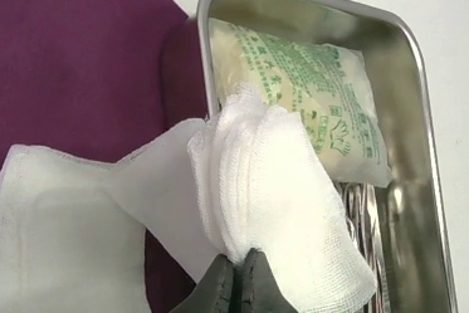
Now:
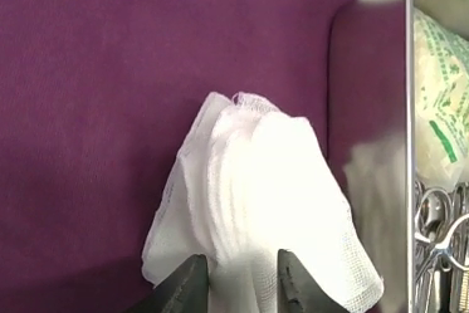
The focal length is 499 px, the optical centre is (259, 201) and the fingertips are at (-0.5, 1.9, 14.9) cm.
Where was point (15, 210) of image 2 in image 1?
out of view
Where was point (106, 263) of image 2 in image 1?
out of view
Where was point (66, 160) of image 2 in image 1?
out of view
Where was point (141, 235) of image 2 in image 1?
out of view
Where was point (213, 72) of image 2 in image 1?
[25, 122]
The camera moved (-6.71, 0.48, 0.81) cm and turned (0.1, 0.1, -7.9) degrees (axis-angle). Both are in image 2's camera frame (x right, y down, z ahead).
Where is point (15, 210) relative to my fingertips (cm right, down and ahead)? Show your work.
Match in image 1: out of view, so can't triangulate
Depth ≈ 13.4 cm
Right of the camera = (x - centre x) * depth / focal length = (15 - 259) * 13.4 / 499 = -6.6 cm
Down from the camera = (y - centre y) * depth / focal length = (210 - 201) * 13.4 / 499 = 0.2 cm
From the fingertips = (right, down, depth) - fingertips = (-6.6, 0.2, 13.4) - (-0.5, 1.9, 14.9) = (-6.1, -1.7, -1.5) cm
Is that point where the fingertips would close? no
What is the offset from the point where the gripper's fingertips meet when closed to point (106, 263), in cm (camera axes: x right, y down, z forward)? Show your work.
Match in image 1: out of view, so can't triangulate
Depth ≈ 15.1 cm
Right of the camera = (x - centre x) * depth / focal length = (106 - 259) * 15.1 / 499 = -4.6 cm
Down from the camera = (y - centre y) * depth / focal length = (263 - 201) * 15.1 / 499 = 1.9 cm
From the fingertips = (right, down, depth) - fingertips = (-4.6, 1.9, 15.1) - (-0.5, 1.9, 14.9) = (-4.1, 0.0, 0.2) cm
Is that point where the fingertips would close? maybe
